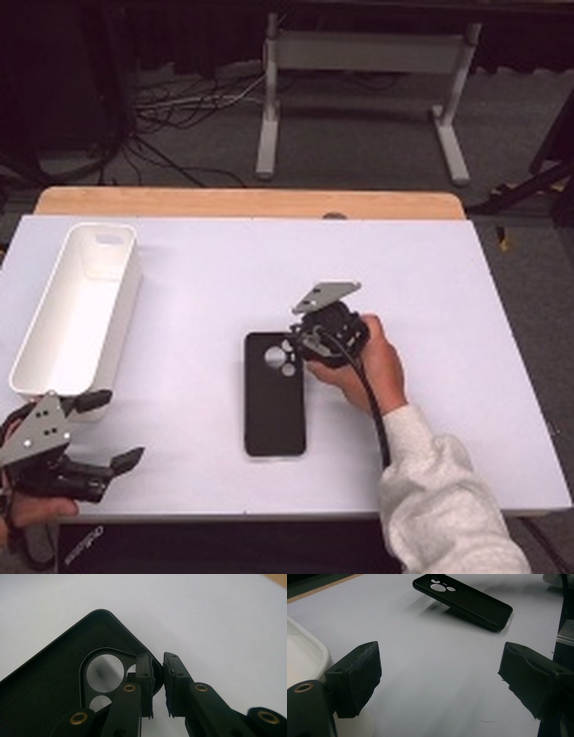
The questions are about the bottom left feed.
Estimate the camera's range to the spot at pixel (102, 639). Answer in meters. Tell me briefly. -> Roughly 0.099m from the viewpoint.
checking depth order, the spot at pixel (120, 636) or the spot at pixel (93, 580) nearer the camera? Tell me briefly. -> Closer: the spot at pixel (120, 636)
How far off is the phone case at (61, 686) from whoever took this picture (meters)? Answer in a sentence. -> It's about 0.091m away.
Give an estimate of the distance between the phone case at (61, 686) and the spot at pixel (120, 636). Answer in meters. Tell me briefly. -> 0.048m
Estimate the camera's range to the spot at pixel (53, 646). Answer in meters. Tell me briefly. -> Estimated at 0.097m.
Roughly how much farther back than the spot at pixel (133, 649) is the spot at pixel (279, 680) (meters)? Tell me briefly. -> Roughly 0.065m farther from the camera.
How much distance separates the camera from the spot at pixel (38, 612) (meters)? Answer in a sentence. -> It's roughly 0.172m from the lens.
